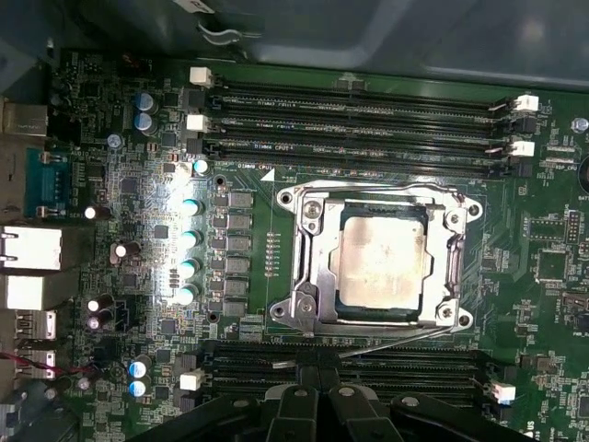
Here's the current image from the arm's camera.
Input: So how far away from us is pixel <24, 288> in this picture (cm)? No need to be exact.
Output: 15 centimeters
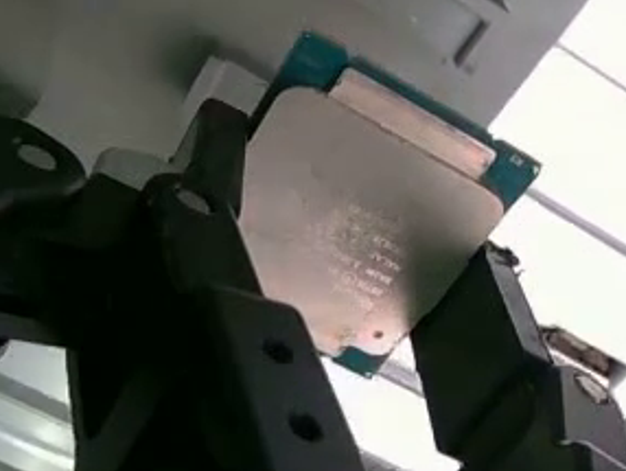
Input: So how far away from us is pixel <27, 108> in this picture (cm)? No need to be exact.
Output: 23 centimeters
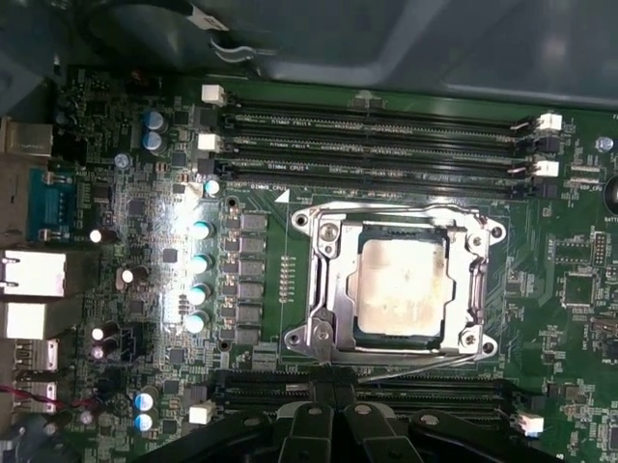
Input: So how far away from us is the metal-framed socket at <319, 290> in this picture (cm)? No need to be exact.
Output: 18 centimeters
